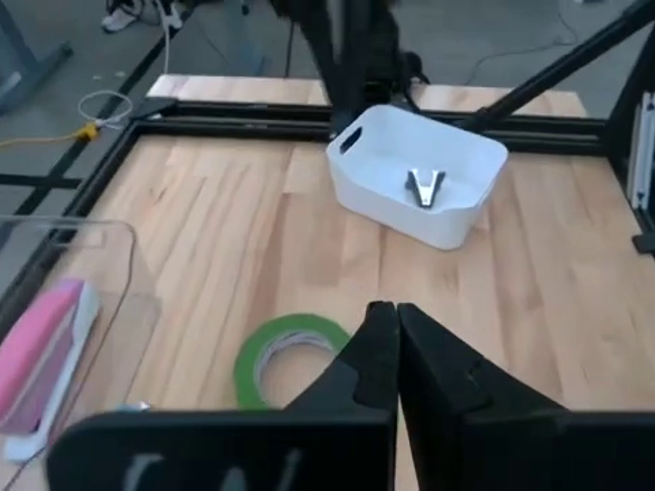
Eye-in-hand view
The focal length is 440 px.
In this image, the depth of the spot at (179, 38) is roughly 9.6 ft.
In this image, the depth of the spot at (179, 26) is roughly 9.9 ft.
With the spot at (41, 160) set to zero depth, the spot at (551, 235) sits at -5.3 ft.
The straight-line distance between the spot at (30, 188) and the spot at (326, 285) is 6.6 ft.
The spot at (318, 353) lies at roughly 1.5 ft from the camera.
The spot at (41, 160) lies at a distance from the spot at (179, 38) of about 4.2 ft.
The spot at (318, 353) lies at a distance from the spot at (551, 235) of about 1.1 ft.
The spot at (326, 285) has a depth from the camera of 1.7 ft.
